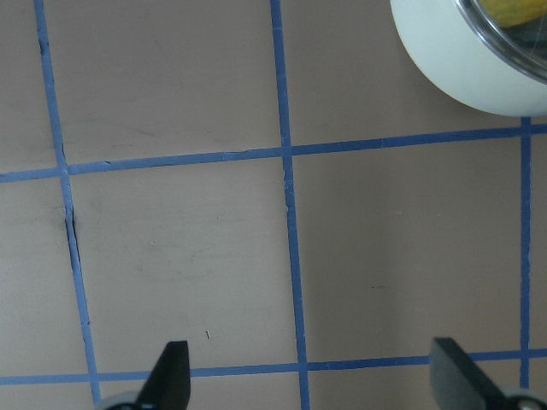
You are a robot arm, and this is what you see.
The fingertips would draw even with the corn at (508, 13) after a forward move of 0.176 metres.
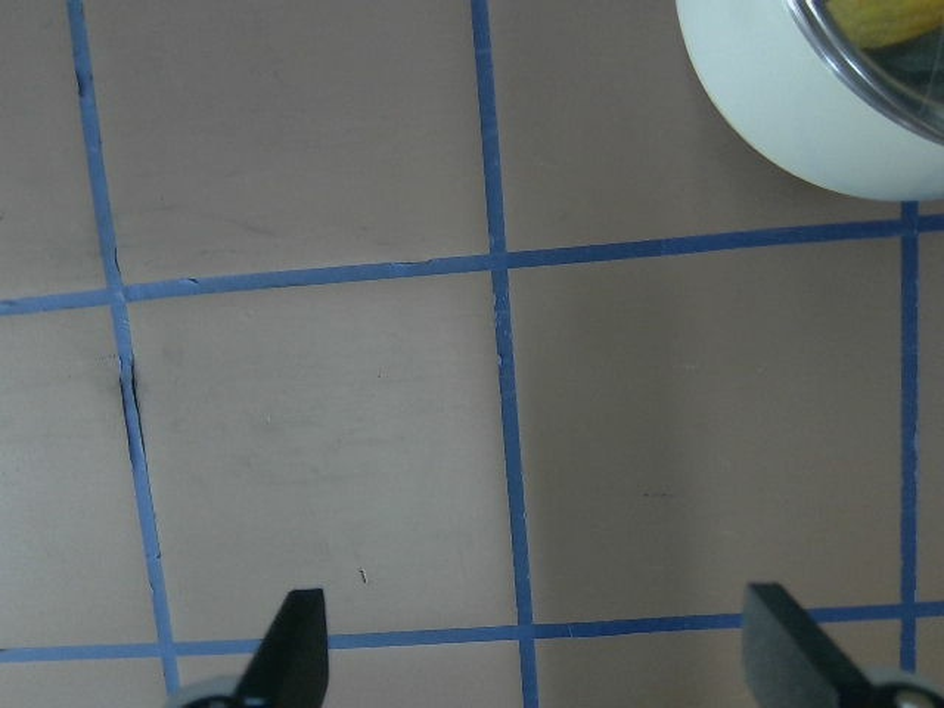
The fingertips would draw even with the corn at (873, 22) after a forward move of 0.182 metres.
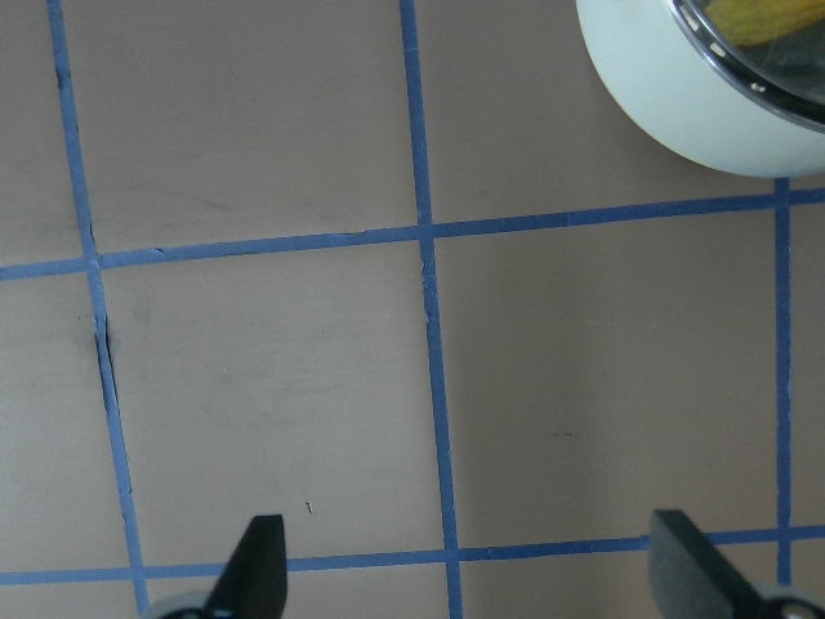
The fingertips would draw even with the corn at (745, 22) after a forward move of 0.182 metres.
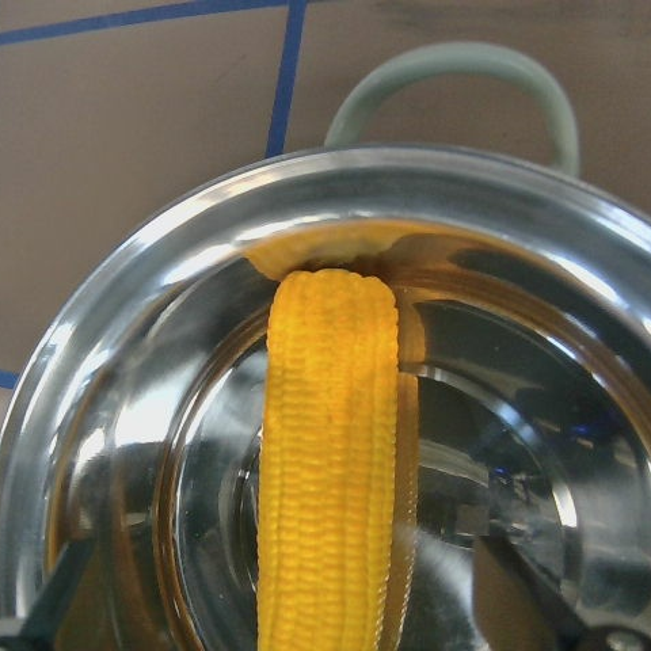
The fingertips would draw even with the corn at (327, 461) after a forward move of 0.046 metres.
